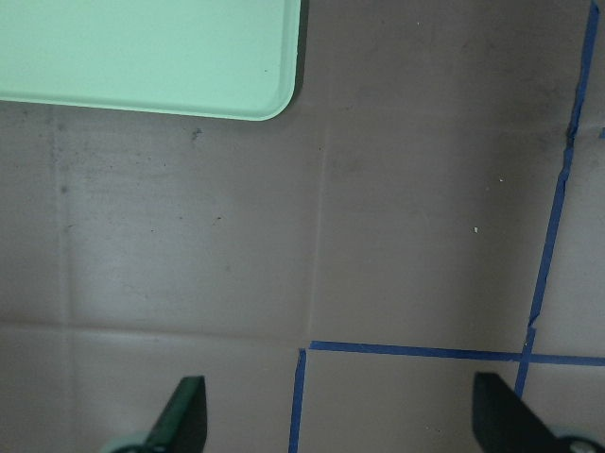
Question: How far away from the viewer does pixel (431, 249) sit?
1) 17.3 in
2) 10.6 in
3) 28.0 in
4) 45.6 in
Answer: 1

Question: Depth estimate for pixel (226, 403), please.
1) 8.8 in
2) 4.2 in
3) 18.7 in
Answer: 3

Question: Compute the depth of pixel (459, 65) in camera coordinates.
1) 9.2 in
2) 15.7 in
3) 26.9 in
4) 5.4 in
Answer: 2

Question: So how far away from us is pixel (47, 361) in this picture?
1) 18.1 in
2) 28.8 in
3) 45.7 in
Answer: 1

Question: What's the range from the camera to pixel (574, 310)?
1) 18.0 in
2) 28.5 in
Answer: 1

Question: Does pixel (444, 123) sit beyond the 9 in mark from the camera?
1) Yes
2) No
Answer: 1

